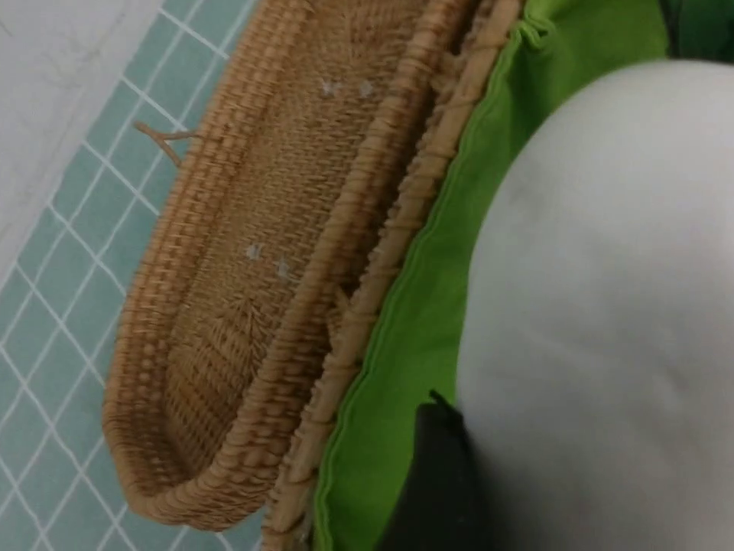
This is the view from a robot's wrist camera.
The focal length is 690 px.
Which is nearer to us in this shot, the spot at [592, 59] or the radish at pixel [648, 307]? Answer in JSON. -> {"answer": "radish at pixel [648, 307]"}
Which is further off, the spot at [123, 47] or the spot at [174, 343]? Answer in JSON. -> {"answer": "spot at [123, 47]"}
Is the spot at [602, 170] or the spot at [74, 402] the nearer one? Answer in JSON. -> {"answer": "spot at [602, 170]"}
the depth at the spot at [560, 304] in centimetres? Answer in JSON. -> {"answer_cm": 9.2}
